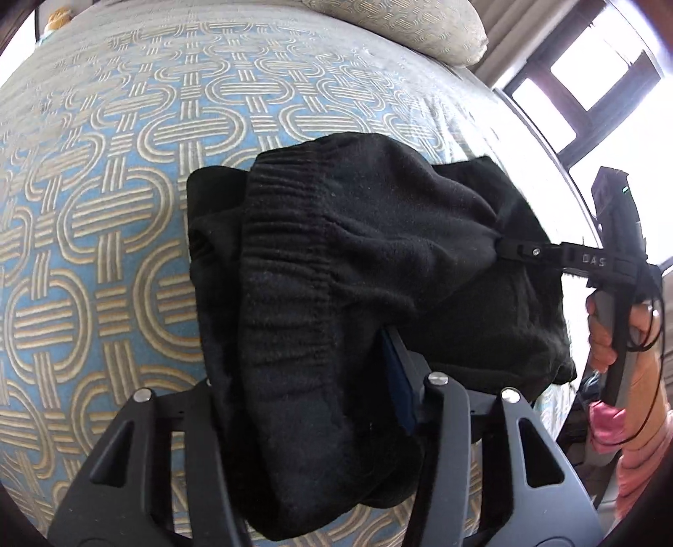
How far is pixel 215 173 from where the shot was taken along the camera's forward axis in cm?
12.5

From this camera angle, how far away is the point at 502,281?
145mm

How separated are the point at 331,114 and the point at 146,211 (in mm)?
189

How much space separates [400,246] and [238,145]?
0.450 feet

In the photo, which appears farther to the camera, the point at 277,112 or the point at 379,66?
the point at 379,66

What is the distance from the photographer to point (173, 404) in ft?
0.216

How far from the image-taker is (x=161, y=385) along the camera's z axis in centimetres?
9.5

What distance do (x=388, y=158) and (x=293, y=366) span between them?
0.115m

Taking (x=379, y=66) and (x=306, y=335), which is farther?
(x=379, y=66)

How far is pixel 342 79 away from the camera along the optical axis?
269mm

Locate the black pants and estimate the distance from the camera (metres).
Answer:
[358, 261], 0.102 metres

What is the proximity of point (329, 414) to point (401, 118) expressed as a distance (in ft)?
1.038

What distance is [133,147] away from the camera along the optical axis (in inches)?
5.24

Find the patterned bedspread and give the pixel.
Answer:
[105, 189]

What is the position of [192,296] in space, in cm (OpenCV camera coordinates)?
(-6.8, 1.4, 11.9)

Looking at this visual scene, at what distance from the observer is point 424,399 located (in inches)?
2.77

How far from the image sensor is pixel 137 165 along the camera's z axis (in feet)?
0.427

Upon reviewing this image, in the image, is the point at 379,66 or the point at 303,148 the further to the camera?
the point at 379,66

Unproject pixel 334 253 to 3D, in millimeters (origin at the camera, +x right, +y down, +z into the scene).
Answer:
(3, -6, 97)
